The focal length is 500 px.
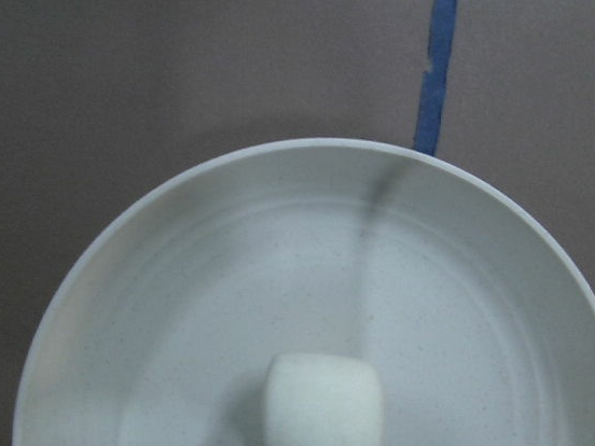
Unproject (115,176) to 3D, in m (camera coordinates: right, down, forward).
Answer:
(-0.073, -0.019, 0.200)

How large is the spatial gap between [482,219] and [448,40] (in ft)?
0.25

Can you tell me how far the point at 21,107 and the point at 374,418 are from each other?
0.18 meters

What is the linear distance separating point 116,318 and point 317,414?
8.8cm

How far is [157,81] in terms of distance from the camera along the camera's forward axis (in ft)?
0.67

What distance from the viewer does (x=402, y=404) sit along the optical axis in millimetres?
198

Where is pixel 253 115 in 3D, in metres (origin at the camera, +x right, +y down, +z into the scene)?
(-0.018, -0.044, 0.205)

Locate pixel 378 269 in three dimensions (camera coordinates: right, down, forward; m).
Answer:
(0.033, 0.019, 0.202)

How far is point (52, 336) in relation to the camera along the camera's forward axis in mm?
177

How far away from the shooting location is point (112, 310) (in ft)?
0.62

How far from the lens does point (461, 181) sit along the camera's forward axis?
189 mm

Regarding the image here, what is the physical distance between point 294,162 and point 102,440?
0.13 m

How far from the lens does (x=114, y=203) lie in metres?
0.20

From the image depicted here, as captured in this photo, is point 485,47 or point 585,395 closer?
point 585,395

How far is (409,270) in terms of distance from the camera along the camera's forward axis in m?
0.20

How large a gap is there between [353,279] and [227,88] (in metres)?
0.09

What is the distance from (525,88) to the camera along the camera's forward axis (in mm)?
212

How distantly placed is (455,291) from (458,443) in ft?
0.20

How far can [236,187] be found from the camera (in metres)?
0.19
